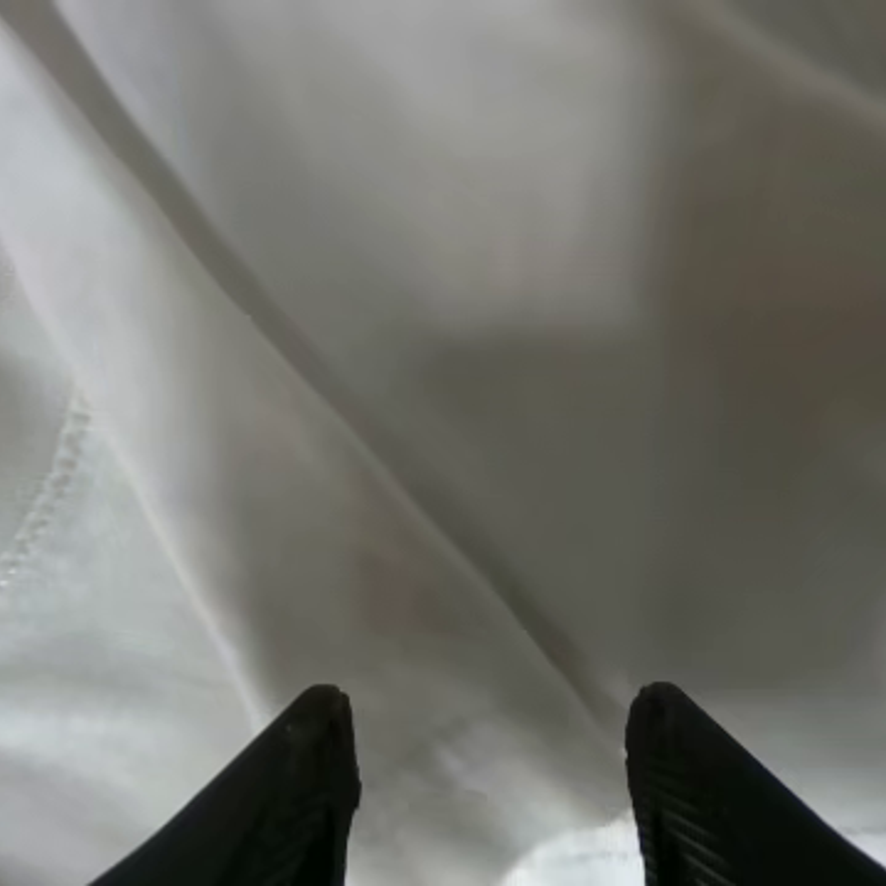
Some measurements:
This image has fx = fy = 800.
How far should I advance the hand so its fingertips are level with the creased T-shirt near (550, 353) in inches?

1.0 inches

what correction lines the end effector up with the creased T-shirt? horizontal and vertical
(in inches)

0.3 inches to the right, then 1.5 inches up

